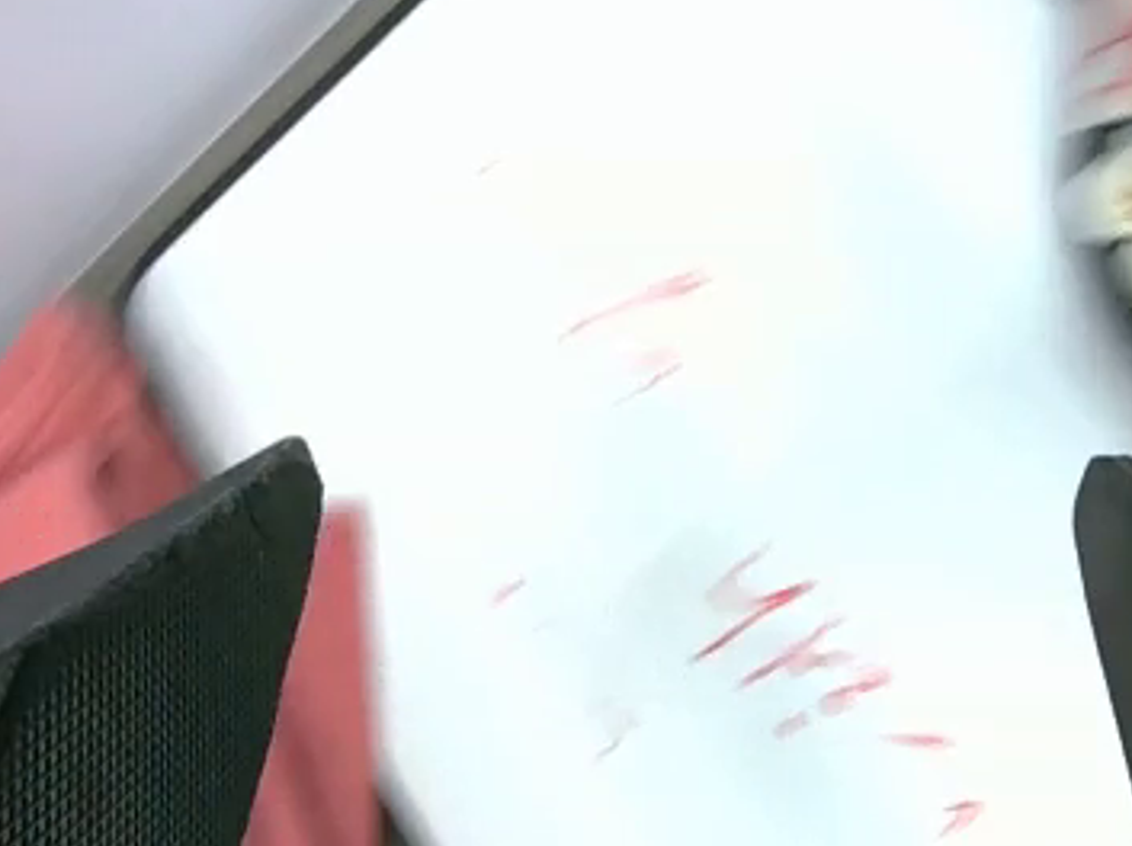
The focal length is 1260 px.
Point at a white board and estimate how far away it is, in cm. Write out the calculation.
Location: (655, 283)
Opposite edges: (380, 719), (1114, 310)
Apparent size = sqrt((1114 - 380)^2 + (719 - 310)^2) = 840 px
Physical size ≈ 23.7 cm
Distance = focal length * physical size / apparent size = 1260 * 23.7 / 840 = 35.5 cm
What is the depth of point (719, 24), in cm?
36.7
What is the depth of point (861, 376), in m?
0.338
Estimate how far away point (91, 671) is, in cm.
9.4
